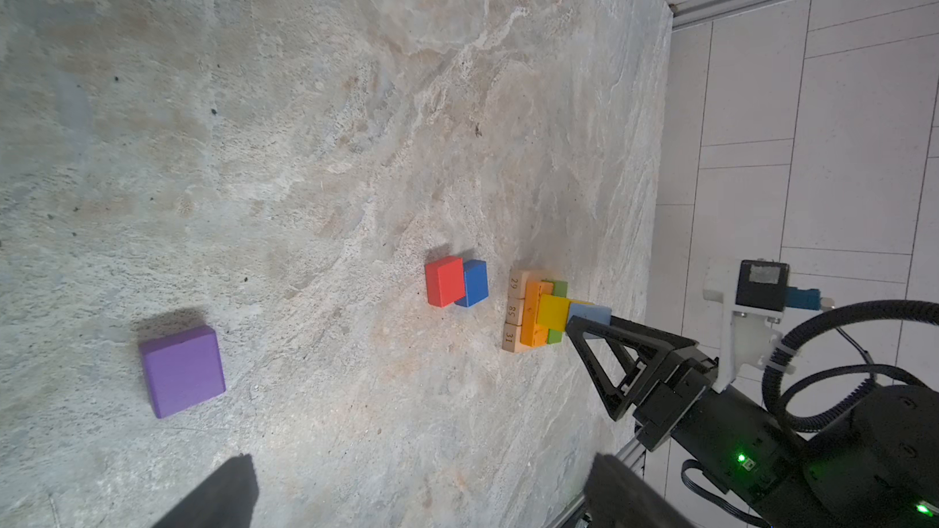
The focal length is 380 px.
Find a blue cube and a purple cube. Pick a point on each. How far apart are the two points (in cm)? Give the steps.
Blue cube: at (473, 267), depth ≈ 31.7 cm
Purple cube: at (183, 367), depth ≈ 17.5 cm
Offset in the image plane ≈ 15.6 cm
Depth offset = 31.7 - 17.5 = 14.2 cm
Total distance = √(offset in the image plane² + depth offset²) = √(15.6² + 14.2²) = 21.1 cm
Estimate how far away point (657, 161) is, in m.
0.675
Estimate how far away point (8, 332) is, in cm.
14.6
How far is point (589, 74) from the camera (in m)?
0.463
